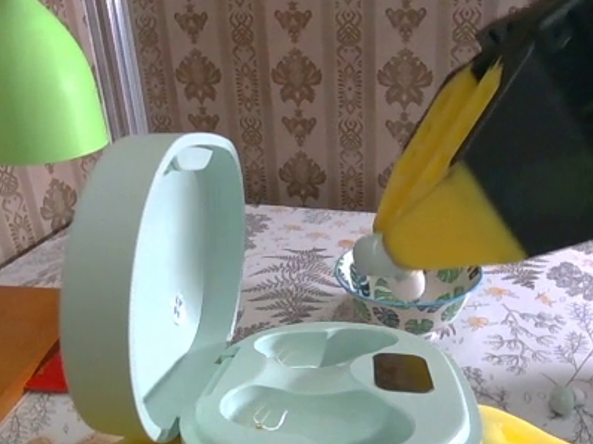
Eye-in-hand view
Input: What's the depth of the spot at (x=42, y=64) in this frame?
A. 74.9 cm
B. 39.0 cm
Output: B
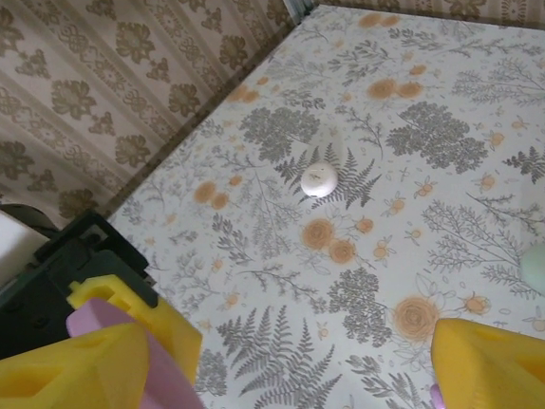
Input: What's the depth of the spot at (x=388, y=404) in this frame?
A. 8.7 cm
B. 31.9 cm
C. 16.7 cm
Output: B
